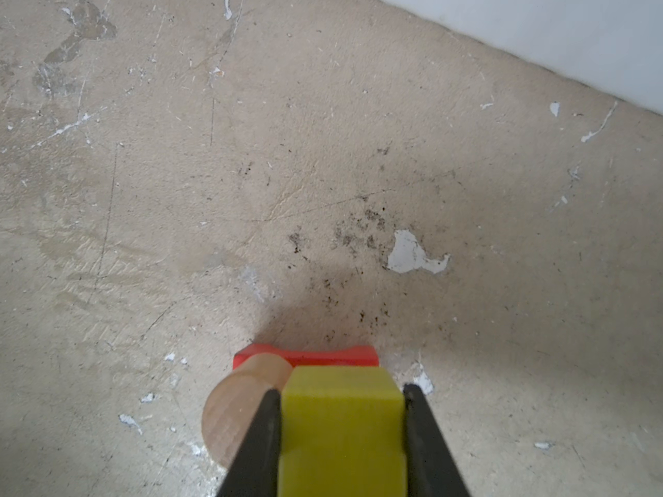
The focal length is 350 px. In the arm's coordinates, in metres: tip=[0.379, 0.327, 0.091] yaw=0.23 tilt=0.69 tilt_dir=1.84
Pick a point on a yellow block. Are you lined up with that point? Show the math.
Yellow block: pixel (340, 442)
Going straight down, the gripper lands at: (329, 411)
Gap right in the image ≈ 0.003 m
Gap up in the image ≈ -0.002 m
Image right, in the arm's axes = (cos(yaw), sin(yaw)) = (cos(0.23), sin(0.23)) = (0.974, 0.228)
Image up, in the arm's axes = (-sin(yaw), cos(yaw)) = (-0.228, 0.974)
Move = gap right × image right + gap up × image up = 0.003 × (0.974, 0.228) + (-0.002) × (-0.228, 0.974) = (0.003, -0.001) m
Goal = tip + move = (0.379, 0.327) + (0.003, -0.001) = (0.382, 0.326) m
Distance to move = √(0.003² + (-0.001)²) = 0.003 m
Lined up (within 0.02 m)? 0.003 < 0.02, so yes
